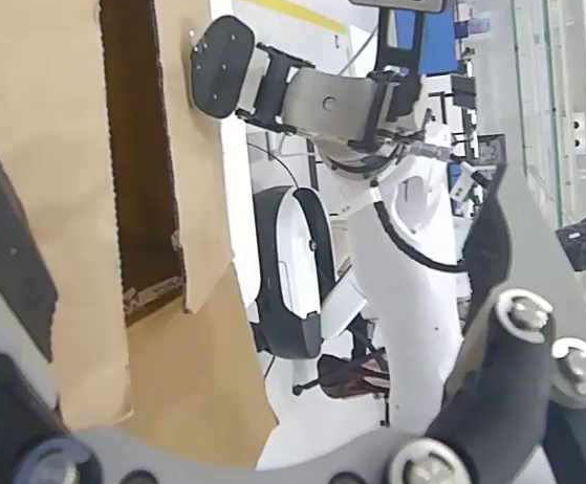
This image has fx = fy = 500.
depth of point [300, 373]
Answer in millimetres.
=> 2897
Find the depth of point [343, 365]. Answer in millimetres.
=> 2887
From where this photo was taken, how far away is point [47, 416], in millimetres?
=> 73
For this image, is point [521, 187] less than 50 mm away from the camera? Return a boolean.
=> false
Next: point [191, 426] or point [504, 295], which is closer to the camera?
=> point [504, 295]
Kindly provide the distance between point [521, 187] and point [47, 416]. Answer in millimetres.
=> 103
